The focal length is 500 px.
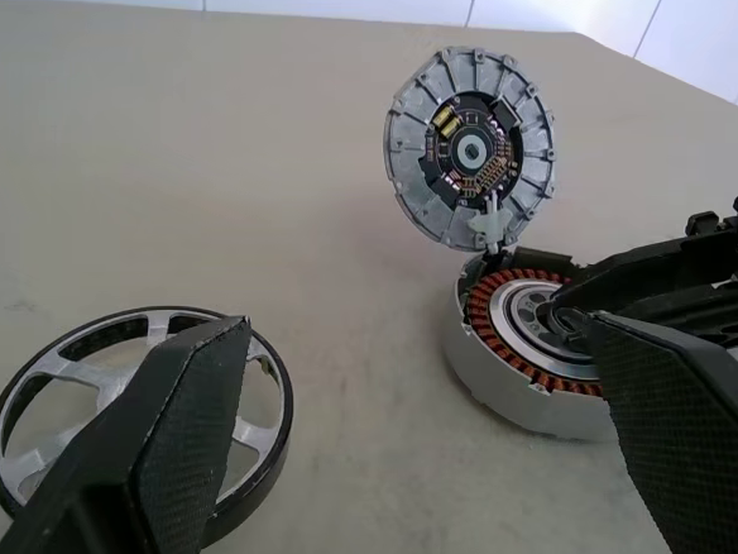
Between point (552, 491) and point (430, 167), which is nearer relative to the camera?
point (552, 491)

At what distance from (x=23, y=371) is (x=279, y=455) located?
0.265 ft

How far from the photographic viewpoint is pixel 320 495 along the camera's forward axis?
0.162m

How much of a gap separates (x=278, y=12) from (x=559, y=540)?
0.667 m

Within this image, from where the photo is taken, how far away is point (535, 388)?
0.177m

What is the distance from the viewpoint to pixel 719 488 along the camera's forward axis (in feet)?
0.213

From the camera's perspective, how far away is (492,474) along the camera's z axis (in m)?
0.178

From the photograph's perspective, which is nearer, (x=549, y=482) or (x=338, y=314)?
(x=549, y=482)

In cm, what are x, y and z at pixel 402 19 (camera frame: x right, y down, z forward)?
(4.9, -37.3, 72.0)

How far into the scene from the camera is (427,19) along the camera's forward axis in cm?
73.5

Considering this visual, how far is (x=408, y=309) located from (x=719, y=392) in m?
0.176

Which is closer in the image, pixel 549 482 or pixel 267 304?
pixel 549 482

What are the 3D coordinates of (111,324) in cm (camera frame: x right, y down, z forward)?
(-8.8, 1.6, 16.8)

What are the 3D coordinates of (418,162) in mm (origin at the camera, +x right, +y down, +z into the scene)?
(22, -49, 215)

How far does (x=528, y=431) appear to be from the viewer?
195 millimetres

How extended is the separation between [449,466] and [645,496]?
0.103m

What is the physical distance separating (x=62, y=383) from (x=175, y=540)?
0.139 meters

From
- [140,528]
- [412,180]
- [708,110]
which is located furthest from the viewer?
[708,110]

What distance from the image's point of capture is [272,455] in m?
0.145

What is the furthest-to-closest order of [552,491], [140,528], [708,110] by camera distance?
1. [708,110]
2. [552,491]
3. [140,528]

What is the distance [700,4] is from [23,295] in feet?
3.838

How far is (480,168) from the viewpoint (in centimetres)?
23.1

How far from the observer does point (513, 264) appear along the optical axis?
0.235 metres
